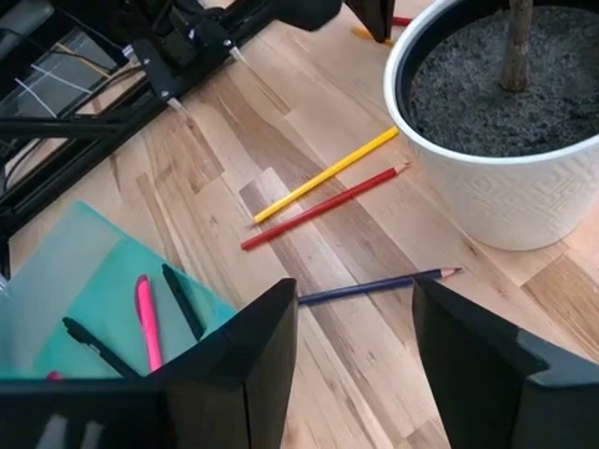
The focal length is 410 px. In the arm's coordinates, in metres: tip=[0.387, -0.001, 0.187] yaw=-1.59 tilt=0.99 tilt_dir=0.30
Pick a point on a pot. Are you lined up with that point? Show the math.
Pot: pixel (518, 198)
Where the gripper would land if lowered straight down: (465, 399)
Error right in the image ≈ 0.053 m
Error up in the image ≈ 0.076 m
Image right, in the arm's axes = (cos(yaw), sin(yaw)) = (cos(-1.59), sin(-1.59)) = (-0.019, -1.000)
Image up, in the arm's axes = (-sin(yaw), cos(yaw)) = (1.000, -0.019)
Move = error right × image right + error up × image up = 0.053 × (-0.019, -1.000) + 0.076 × (1.000, -0.019) = (0.075, -0.054) m
New position = tip + move = (0.387, -0.001) + (0.075, -0.054) = (0.462, -0.055) m
Length of the move = √(0.075² + (-0.054)²) = 0.092 m
Lined up (within 0.02 m)? 0.092 ≥ 0.02, so no
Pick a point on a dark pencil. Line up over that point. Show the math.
Dark pencil: pixel (402, 281)
Where the gripper would land if lowered straight down: (465, 399)
Error right in the image ≈ -0.032 m
Error up in the image ≈ 0.086 m
Image right, in the arm's axes = (cos(yaw), sin(yaw)) = (cos(-1.59), sin(-1.59)) = (-0.019, -1.000)
Image up, in the arm's axes = (-sin(yaw), cos(yaw)) = (1.000, -0.019)
Move = error right × image right + error up × image up = -0.032 × (-0.019, -1.000) + 0.086 × (1.000, -0.019) = (0.087, 0.030) m
New position = tip + move = (0.387, -0.001) + (0.087, 0.030) = (0.474, 0.029) m
Length of the move = √(0.087² + 0.030²) = 0.092 m
Lined up before the move (within 0.02 m)? 0.092 ≥ 0.02, so no
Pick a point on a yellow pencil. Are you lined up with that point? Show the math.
Yellow pencil: pixel (273, 207)
Where the gripper would land if lowered straight down: (465, 399)
Error right in the image ≈ -0.147 m
Error up in the image ≈ 0.180 m
Image right, in the arm's axes = (cos(yaw), sin(yaw)) = (cos(-1.59), sin(-1.59)) = (-0.019, -1.000)
Image up, in the arm's axes = (-sin(yaw), cos(yaw)) = (1.000, -0.019)
Move = error right × image right + error up × image up = -0.147 × (-0.019, -1.000) + 0.180 × (1.000, -0.019) = (0.183, 0.144) m
New position = tip + move = (0.387, -0.001) + (0.183, 0.144) = (0.570, 0.143) m
Length of the move = √(0.183² + 0.144²) = 0.233 m
Lined up (within 0.02 m)? 0.233 ≥ 0.02, so no
